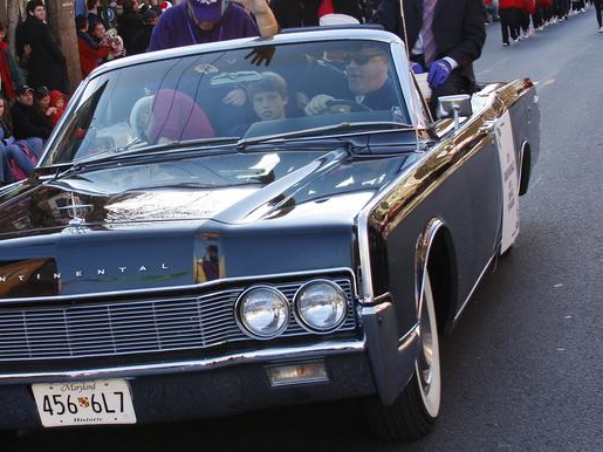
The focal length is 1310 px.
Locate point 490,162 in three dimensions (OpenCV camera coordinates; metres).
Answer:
(0.89, -0.30, 6.26)

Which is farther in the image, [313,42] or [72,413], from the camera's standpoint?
[313,42]

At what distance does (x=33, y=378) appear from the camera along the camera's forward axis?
4.05 metres

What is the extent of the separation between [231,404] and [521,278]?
11.4ft

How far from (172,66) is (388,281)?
220 centimetres

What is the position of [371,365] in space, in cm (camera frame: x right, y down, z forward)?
(21, 42, 398)

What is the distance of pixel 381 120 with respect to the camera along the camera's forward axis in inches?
218

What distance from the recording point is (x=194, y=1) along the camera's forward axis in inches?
306

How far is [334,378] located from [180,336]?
484 millimetres

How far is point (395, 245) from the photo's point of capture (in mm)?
4206

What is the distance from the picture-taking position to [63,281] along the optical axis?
4009mm

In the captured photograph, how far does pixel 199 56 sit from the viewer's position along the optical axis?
5957mm

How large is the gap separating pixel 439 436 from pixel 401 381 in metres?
0.70

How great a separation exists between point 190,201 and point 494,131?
247 centimetres

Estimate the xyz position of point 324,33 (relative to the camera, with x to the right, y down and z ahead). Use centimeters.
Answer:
(11, -88, 593)

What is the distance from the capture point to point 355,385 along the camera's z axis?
4.02 metres

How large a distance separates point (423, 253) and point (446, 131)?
4.00 feet

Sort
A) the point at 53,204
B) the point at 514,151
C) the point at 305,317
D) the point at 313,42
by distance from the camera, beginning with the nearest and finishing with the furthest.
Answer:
the point at 305,317 → the point at 53,204 → the point at 313,42 → the point at 514,151

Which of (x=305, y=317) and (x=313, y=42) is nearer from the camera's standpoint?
(x=305, y=317)

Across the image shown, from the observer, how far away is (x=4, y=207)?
497 cm

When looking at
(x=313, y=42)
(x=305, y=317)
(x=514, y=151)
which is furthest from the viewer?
(x=514, y=151)

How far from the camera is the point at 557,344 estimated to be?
587 cm

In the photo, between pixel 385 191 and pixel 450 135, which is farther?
pixel 450 135
